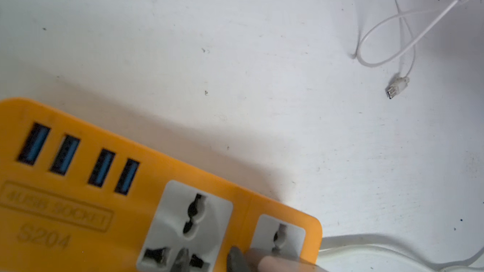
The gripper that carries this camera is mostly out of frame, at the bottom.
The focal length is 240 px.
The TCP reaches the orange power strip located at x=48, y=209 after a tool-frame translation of 5.3 cm to the left, 3.0 cm up and 0.4 cm back.
